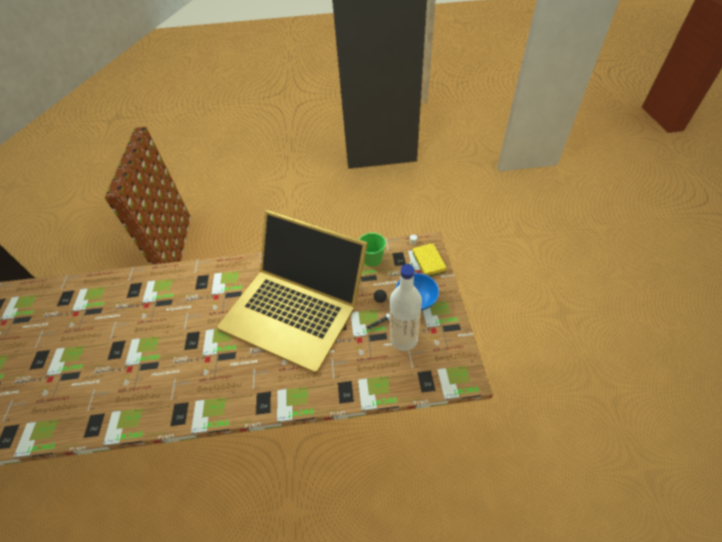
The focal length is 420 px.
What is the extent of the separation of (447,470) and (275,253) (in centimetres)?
111.9

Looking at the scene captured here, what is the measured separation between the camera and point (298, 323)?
1.19 m

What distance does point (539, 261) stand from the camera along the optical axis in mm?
2322

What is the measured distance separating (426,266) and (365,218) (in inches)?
54.09

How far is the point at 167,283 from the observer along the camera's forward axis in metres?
1.32

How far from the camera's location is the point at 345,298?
1.21 meters

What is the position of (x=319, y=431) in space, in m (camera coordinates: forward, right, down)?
(1.809, -0.176, 0.681)

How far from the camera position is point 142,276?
1341 mm

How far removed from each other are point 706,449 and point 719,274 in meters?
1.01

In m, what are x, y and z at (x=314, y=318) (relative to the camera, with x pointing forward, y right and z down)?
(1.194, -0.131, 0.134)

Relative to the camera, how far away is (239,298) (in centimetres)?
125.2

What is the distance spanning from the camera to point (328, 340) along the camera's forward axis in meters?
1.15

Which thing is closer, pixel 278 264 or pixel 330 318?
pixel 330 318

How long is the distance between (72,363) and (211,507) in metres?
0.85

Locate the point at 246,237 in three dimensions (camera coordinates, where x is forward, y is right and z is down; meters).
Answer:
(2.554, -0.693, -0.207)

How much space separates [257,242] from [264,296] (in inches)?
52.65

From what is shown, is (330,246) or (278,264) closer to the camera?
(330,246)

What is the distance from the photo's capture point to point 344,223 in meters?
2.59

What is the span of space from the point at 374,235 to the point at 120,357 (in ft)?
2.60

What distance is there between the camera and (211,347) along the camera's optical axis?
3.833 ft
